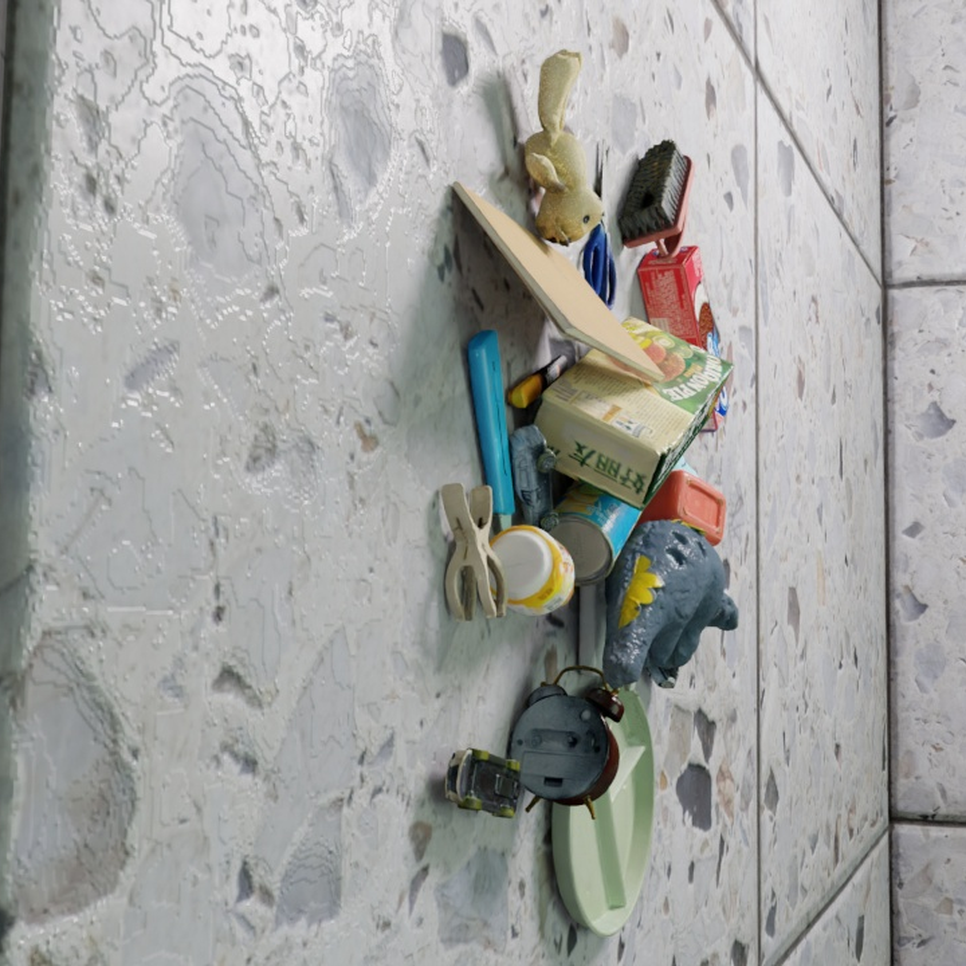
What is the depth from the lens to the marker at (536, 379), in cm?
103.0
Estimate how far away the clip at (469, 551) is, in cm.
88.5
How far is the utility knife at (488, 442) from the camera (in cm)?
93.8
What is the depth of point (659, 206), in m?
1.25
